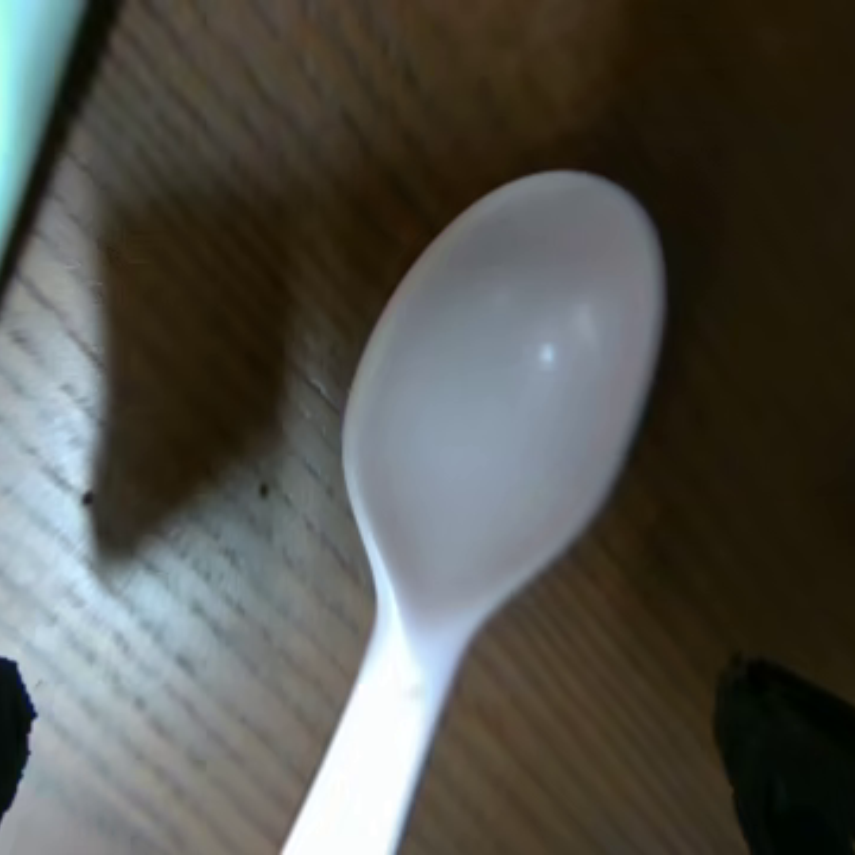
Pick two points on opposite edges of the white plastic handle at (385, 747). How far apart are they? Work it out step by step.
True size ≈ 1.4 cm
Edge pixels: (338, 728), (421, 763)
Apparent size = sqrt((421 - 338)^2 + (763 - 728)^2) = 90 px
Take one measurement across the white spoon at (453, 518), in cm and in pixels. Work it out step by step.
True size ≈ 3.0 cm
Edge pixels: (346, 476), (553, 559)
Apparent size = sqrt((553 - 346)^2 + (559 - 476)^2) = 223 px
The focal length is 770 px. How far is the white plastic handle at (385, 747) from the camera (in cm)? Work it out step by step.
Depth = focal length * true size / apparent size = 770 * 1.4 / 90 = 12.0 cm
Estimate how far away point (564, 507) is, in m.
0.10
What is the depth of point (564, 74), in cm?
8.3
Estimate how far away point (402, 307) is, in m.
0.09
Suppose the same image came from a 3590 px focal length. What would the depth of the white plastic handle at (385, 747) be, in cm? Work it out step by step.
Depth = focal length * true size / apparent size = 3590 * 1.4 / 90 = 55.8 cm
